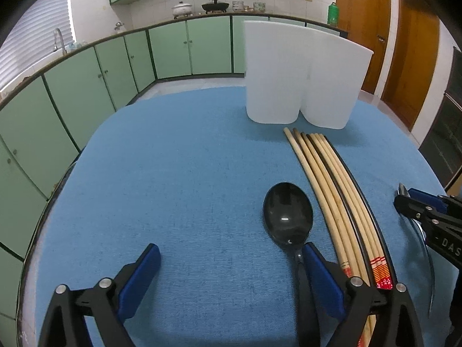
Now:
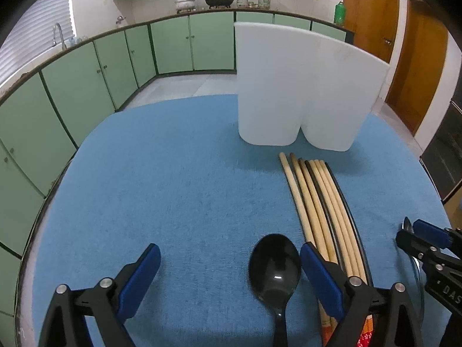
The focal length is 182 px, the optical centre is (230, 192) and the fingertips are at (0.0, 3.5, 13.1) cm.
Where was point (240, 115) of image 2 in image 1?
[248, 99]
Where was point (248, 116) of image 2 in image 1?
[256, 97]
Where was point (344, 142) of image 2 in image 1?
[340, 121]
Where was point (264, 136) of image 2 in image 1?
[270, 114]
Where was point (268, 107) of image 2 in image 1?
[272, 89]
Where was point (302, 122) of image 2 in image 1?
[301, 105]
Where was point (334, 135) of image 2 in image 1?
[330, 114]
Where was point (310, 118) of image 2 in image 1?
[308, 101]
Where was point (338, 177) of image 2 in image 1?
[337, 147]
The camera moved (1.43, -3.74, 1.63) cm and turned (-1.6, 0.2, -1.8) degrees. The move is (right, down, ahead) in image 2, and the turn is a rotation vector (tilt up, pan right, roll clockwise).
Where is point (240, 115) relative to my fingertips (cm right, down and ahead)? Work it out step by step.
Same point in image 1: (248, 99)
Lens distortion: too large to triangulate
Estimated depth: about 16.6 cm
Right of the camera: about 1.0 cm
Down from the camera: about -7.5 cm
From the fingertips = (right, down, depth) - fingertips = (1.0, -7.5, 16.6) - (0.0, 3.5, 13.1) = (1.0, -11.0, 3.5) cm
Would the fingertips close on that exact spot? no
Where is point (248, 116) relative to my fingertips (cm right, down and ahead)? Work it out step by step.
Same point in image 1: (256, 97)
Lens distortion: too large to triangulate
Estimated depth: about 15.8 cm
Right of the camera: about 1.7 cm
Down from the camera: about -7.1 cm
From the fingertips = (right, down, depth) - fingertips = (1.7, -7.1, 15.8) - (0.0, 3.5, 13.1) = (1.7, -10.6, 2.7) cm
Would the fingertips close on that exact spot? no
